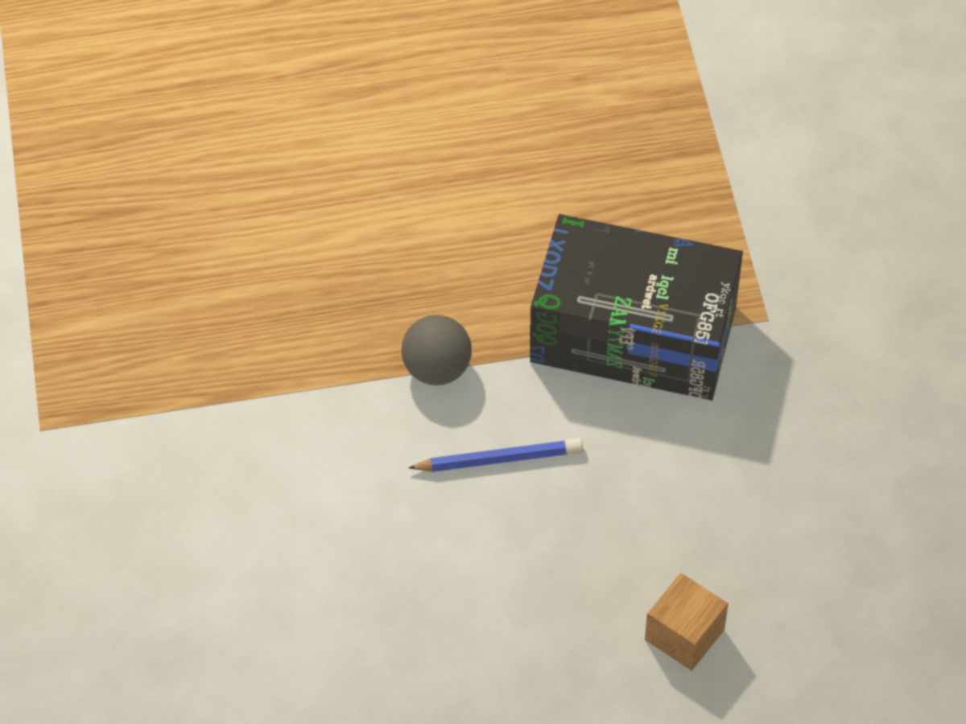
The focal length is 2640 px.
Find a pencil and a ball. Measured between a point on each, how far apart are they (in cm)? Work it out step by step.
Pencil: pixel (501, 455), depth ≈ 157.0 cm
Ball: pixel (436, 350), depth ≈ 157.5 cm
Difference across the image ≈ 7.3 cm
Depth difference = 157.5 − 157.0 = 0.5 cm
Total distance = √(difference across the image² + depth difference²) = √(7.3² + 0.5²) = 7.3 cm
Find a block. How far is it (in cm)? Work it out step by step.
Location: (686, 621)
Opposite edges: (665, 652), (706, 590)
Size in the image = √((706 − 665)² + (652 − 590)²) = 74 px
Actual size ≈ 4.3 cm
Depth = focal length × actual size / size in the image = 2640 × 4.3 / 74 = 153.4 cm
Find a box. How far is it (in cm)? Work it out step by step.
Location: (634, 306)
Opposite edges: (537, 285), (730, 326)
Size in the image = √((730 − 537)² + (326 − 285)²) = 197 px
Actual size ≈ 11.7 cm
Depth = focal length × actual size / size in the image = 2640 × 11.7 / 197 = 156.8 cm
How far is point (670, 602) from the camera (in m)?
1.488
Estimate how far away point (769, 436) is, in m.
1.587
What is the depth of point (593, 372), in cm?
160.6
